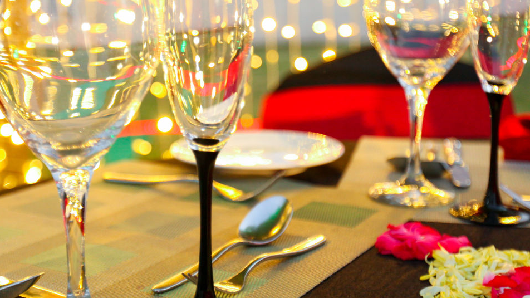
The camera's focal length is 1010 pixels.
Operator: Which is the more faraway one, the wine glass located at 499,64 or the white plate located at 269,151?
Robot: the white plate
Operator: distance from camera to the glass base located at 410,195? A rough figure will do.
Robot: 92 cm
Operator: For this photo, is the glass stem located at 494,146 or pixel 1,38 closer to the camera?
Robot: pixel 1,38
Operator: Estimate the camera's range to pixel 471,117. A rough figure will do.
Robot: 155 cm
Operator: What's the distance from my viewpoint to the cutlery piece located at 193,179? A rough figure will do.
Robot: 97 cm
